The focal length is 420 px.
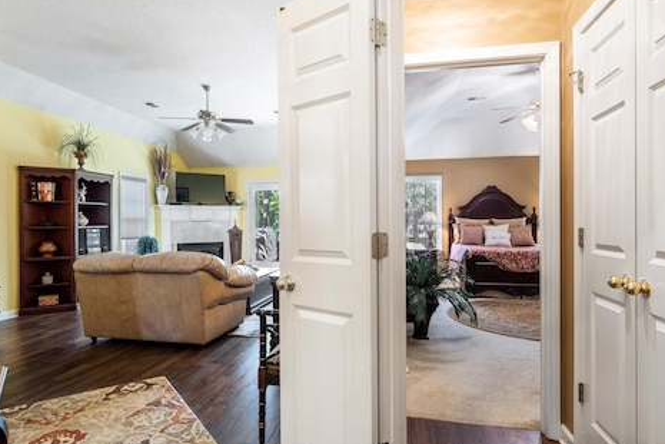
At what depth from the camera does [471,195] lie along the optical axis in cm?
812

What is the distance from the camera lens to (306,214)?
5.42 feet

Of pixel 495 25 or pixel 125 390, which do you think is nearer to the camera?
pixel 495 25

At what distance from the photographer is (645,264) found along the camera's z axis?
5.04ft

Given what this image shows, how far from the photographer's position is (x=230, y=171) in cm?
892

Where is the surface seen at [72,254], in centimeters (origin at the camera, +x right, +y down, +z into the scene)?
(-349, 43, 552)

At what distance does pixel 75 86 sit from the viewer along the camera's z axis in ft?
17.8

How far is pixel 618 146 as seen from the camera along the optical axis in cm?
169

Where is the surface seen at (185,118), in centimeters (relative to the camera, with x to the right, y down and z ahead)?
(-236, -165, 665)

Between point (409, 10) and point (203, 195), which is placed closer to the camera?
point (409, 10)

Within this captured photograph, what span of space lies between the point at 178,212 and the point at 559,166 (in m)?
7.20

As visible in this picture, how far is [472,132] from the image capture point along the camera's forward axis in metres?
7.70

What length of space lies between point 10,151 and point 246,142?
4.00 metres

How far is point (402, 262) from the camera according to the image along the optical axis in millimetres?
1576

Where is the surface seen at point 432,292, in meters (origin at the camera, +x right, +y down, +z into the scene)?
(0.94, 0.67, 4.04)

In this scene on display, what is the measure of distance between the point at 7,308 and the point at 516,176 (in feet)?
26.8

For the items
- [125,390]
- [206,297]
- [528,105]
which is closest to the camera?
[125,390]

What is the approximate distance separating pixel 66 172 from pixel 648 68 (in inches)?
243

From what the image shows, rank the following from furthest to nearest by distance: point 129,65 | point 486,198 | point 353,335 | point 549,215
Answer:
point 486,198 > point 129,65 > point 549,215 > point 353,335

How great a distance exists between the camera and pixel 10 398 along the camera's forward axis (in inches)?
108

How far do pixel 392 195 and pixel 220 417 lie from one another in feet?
6.07

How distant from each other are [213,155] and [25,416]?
6.70 meters

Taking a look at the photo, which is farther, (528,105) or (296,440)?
(528,105)
